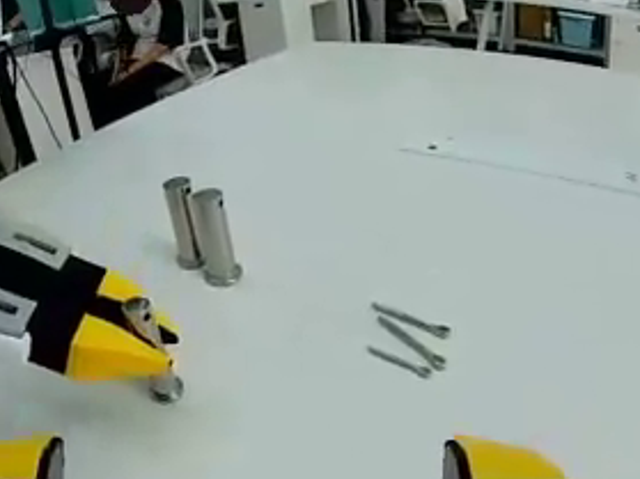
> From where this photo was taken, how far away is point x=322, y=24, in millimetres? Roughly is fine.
3727
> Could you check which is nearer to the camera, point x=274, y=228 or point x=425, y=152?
point x=274, y=228
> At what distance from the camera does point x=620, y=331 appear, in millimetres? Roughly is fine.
259
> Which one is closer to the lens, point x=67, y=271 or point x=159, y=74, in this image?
point x=67, y=271
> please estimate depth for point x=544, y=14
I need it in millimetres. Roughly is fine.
4018
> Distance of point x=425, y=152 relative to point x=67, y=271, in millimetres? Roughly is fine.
388
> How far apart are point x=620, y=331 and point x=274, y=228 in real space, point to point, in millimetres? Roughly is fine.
269
